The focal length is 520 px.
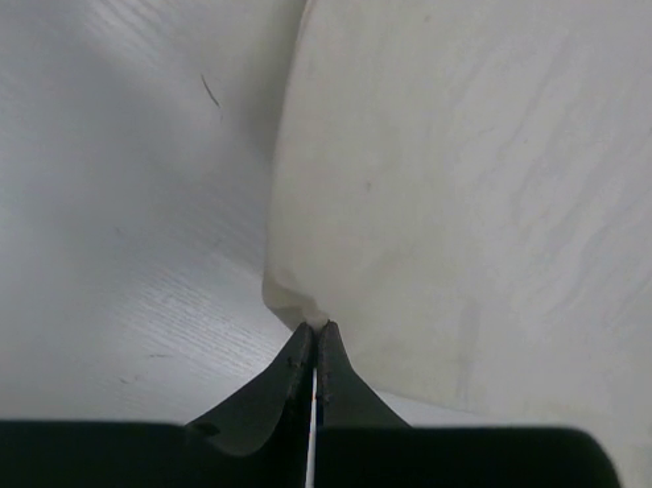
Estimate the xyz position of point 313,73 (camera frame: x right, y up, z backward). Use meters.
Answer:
(-0.005, 0.071, -0.220)

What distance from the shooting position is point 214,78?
0.678 ft

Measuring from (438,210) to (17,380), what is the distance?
0.716 feet

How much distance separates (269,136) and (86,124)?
0.07 metres

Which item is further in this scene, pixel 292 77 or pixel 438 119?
pixel 438 119

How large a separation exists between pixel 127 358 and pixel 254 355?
0.209 feet

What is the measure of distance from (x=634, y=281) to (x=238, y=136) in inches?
13.11

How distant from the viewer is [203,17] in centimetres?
19.6

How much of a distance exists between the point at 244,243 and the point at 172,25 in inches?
3.76

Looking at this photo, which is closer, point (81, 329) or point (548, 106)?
point (81, 329)

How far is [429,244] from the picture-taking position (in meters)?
0.29

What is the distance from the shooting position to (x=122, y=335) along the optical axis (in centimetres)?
23.8

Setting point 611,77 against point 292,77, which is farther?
point 611,77

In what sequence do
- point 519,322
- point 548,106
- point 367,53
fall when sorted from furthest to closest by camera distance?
point 519,322
point 548,106
point 367,53

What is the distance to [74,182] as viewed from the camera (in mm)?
203

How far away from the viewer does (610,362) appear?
43.4cm

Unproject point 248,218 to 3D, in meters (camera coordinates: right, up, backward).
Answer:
(-0.035, 0.011, -0.238)

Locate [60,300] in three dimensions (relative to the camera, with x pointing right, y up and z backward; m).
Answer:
(-0.112, -0.024, -0.220)

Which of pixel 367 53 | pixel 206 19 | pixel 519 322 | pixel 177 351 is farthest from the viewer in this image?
pixel 519 322

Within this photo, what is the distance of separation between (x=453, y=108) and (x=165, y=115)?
0.14 m

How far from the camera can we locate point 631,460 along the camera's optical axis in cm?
55.0

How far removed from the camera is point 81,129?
7.70 inches

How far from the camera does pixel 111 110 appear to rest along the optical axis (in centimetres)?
19.7
